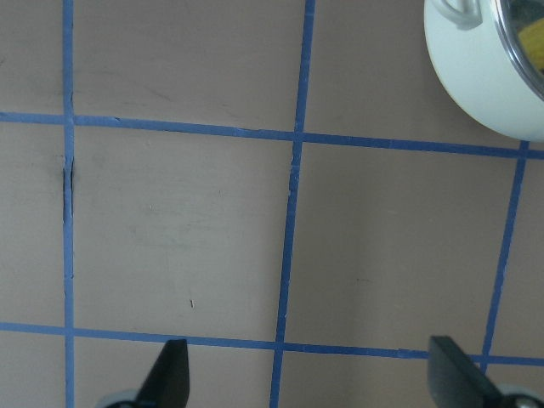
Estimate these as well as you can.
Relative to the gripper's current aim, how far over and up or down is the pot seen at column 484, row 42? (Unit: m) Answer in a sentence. The sideways and vertical offset from the gripper's axis to the pot is 0.15 metres right and 0.16 metres up.
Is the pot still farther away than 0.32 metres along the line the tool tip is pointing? no
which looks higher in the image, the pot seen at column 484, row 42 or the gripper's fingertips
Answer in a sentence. The pot seen at column 484, row 42 is higher in the image.
